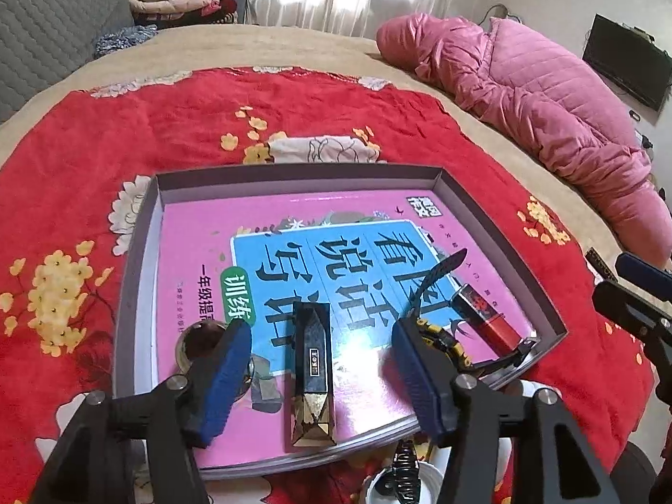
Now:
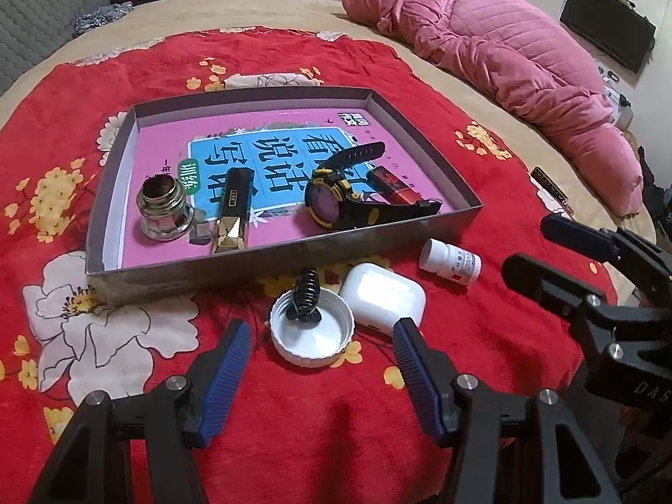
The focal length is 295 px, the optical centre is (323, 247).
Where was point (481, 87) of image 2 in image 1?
[524, 144]
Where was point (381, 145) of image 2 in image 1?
[463, 253]
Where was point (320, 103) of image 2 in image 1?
[385, 184]
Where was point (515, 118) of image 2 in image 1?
[559, 179]
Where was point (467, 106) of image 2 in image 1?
[517, 171]
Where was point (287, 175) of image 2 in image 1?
[365, 302]
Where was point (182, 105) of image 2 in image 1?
[219, 179]
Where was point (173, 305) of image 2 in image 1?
[239, 483]
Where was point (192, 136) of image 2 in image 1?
[235, 228]
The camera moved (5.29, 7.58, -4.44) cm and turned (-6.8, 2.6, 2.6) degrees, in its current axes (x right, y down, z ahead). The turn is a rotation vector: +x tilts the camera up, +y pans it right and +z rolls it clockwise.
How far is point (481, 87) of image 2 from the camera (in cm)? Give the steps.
Same point in image 1: (524, 144)
Lens distortion: too large to triangulate
Estimated depth: about 62.6 cm
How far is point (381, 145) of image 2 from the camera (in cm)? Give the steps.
Same point in image 1: (463, 253)
Lens distortion: too large to triangulate
Estimated depth: about 28.7 cm
